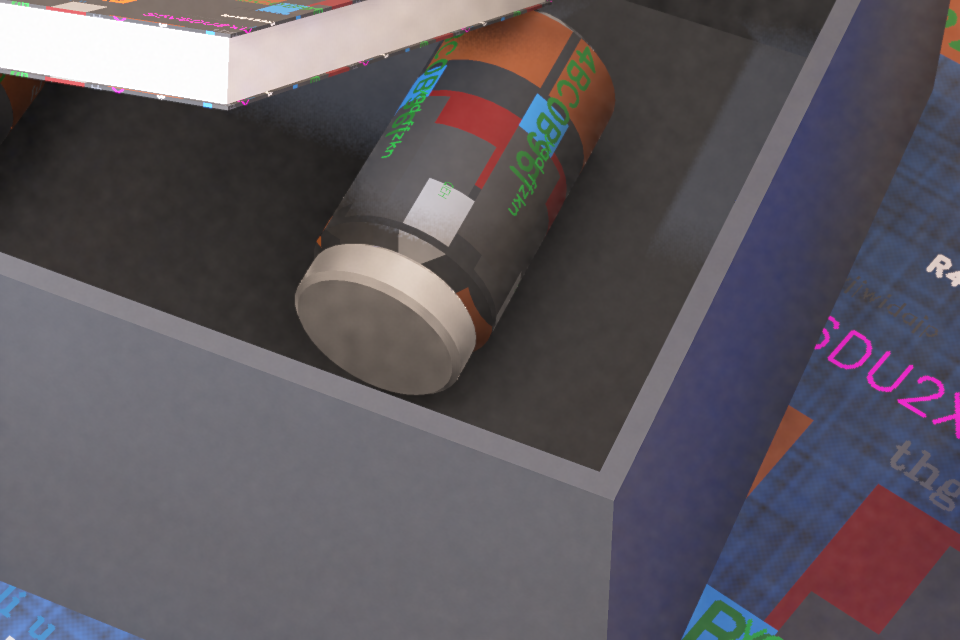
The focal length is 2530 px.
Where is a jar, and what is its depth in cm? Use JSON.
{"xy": [455, 202], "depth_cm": 76.7}
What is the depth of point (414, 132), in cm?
78.5
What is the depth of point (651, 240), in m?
0.83
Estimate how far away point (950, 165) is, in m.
0.85
